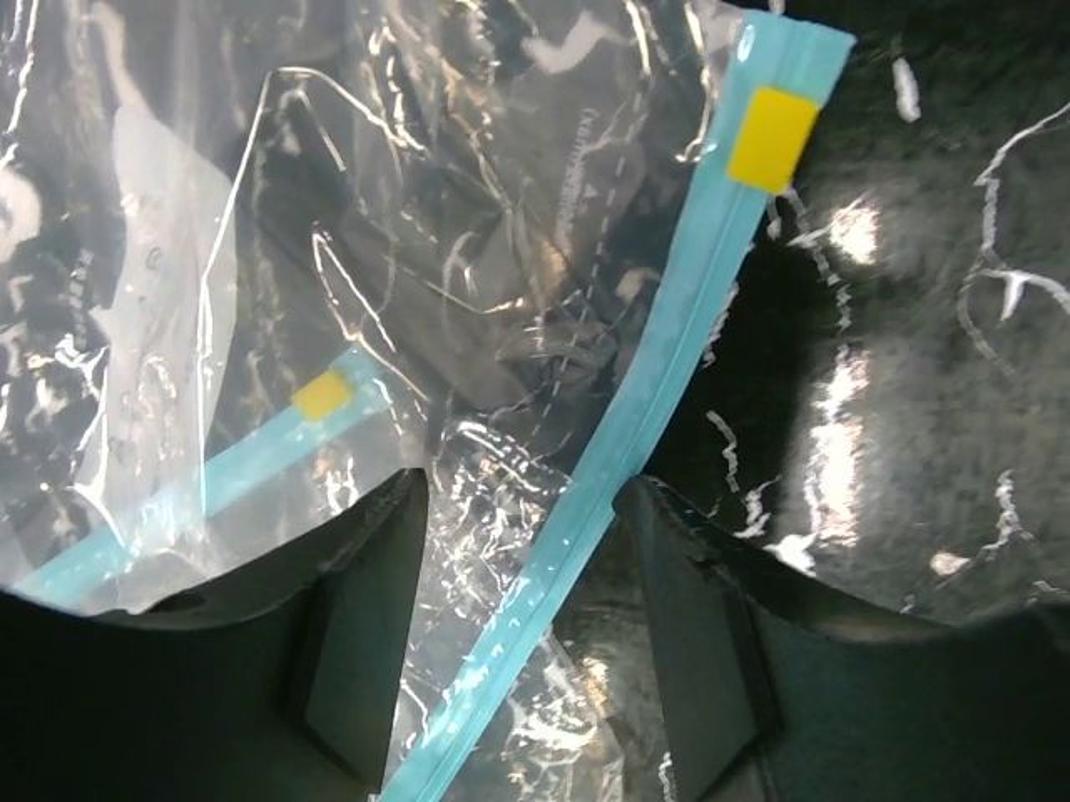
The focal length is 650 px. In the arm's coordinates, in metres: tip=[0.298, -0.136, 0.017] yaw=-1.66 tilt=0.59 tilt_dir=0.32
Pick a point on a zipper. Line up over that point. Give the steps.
Zipper: at (781, 54)
Spot straight below the gripper: (539, 474)
Offset right in the picture ≈ 0.044 m
Offset up in the picture ≈ 0.089 m
Picture right, in the arm's axes = (cos(yaw), sin(yaw)) = (cos(-1.66), sin(-1.66)) = (-0.089, -0.996)
Picture up, in the arm's axes = (-sin(yaw), cos(yaw)) = (0.996, -0.089)
Move = offset right · picture right + offset up · picture up = 0.044 · (-0.089, -0.996) + 0.089 · (0.996, -0.089) = (0.085, -0.052) m
Target = tip + move = (0.298, -0.136) + (0.085, -0.052) = (0.383, -0.188) m
Length of the move = √(0.085² + (-0.052)²) = 0.100 m
Lined up before the move (within 0.02 m)? 0.100 ≥ 0.02, so no
